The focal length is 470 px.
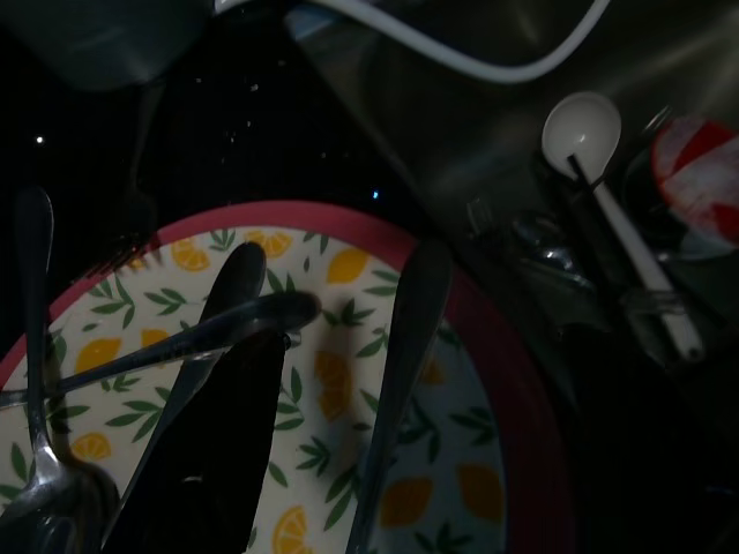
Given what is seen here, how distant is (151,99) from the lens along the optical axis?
0.263 metres

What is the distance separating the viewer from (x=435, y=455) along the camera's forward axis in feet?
0.506

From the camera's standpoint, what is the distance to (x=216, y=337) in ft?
0.602

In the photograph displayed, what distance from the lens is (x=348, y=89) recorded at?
294 mm

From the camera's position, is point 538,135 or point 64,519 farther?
point 538,135

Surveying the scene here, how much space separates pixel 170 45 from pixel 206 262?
5.91 inches

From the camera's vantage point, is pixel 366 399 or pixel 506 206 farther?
pixel 506 206

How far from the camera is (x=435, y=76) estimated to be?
13.65 inches

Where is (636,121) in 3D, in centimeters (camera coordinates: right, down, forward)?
(25.9, -15.0, 47.6)

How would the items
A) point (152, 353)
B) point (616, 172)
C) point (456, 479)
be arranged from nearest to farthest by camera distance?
point (456, 479)
point (152, 353)
point (616, 172)

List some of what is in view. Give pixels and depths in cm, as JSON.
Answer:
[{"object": "metal handle", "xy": [198, 337], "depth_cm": 18.4}, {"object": "spoon", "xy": [35, 381], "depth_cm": 18.7}]

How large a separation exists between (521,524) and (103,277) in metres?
0.188

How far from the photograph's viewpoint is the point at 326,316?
7.13 inches

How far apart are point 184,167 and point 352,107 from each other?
0.304 feet

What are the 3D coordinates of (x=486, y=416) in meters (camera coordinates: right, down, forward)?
(0.035, 0.047, 0.154)

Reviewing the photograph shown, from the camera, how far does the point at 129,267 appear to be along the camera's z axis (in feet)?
0.665

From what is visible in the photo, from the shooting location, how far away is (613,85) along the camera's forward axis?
1.565 ft

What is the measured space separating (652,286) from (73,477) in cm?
43.3
